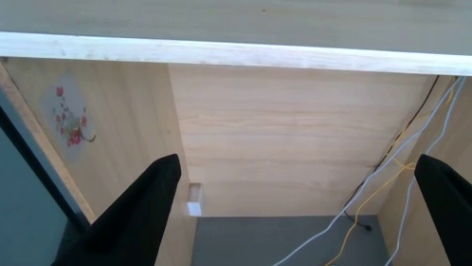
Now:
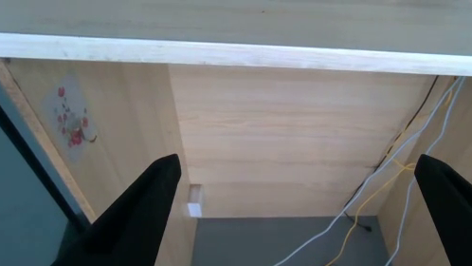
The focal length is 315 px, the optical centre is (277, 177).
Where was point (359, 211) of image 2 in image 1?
[359, 210]
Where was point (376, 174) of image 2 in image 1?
[376, 173]
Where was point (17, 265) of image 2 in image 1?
[16, 264]
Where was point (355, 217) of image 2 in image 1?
[355, 216]
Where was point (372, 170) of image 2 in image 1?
[373, 169]
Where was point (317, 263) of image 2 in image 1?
[316, 263]
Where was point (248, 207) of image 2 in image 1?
[248, 206]
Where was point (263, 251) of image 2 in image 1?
[263, 250]
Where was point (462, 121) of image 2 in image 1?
[463, 120]
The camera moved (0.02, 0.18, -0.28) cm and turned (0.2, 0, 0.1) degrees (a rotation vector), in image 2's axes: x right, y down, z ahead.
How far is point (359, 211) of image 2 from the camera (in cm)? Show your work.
Same point in image 1: (359, 210)
Lens distortion: small
Corrected for the turn = (359, 210) rotated by (-0.2, 0, -0.1) degrees = (359, 211)
Disparity in x = 359 − 359 = 0 px, too small to triangulate
Estimated depth ≈ 140.3 cm
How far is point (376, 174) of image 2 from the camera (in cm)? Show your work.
Same point in image 1: (376, 173)
Lens distortion: small
Corrected for the turn = (376, 173) rotated by (-0.2, 0, -0.1) degrees = (376, 174)
Disparity in x = 376 − 376 = 0 px, too small to triangulate
Estimated depth ≈ 121.6 cm
